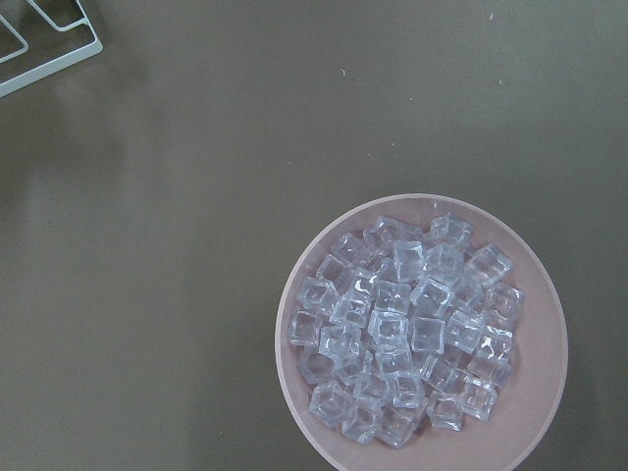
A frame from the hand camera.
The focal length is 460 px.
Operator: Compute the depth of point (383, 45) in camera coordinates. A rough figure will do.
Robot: 45 centimetres.
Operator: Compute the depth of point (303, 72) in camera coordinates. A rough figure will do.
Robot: 44 centimetres.
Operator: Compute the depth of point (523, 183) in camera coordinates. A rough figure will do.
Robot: 43 centimetres.
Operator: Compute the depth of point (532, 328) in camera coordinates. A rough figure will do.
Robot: 34 centimetres.
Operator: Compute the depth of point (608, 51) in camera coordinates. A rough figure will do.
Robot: 46 centimetres.
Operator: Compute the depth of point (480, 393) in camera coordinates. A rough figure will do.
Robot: 35 centimetres.
